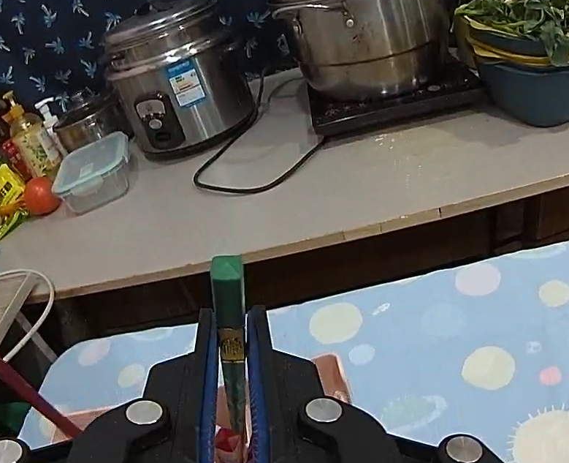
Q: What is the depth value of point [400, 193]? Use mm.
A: approximately 543 mm
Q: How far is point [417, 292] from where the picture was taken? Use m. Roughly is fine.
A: approximately 0.45 m
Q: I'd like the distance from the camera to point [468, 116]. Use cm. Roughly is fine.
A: approximately 64 cm
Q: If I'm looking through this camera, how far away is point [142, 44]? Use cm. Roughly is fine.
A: approximately 69 cm
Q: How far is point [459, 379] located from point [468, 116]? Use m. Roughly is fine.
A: approximately 0.44 m
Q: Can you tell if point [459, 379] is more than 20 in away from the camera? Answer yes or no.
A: no
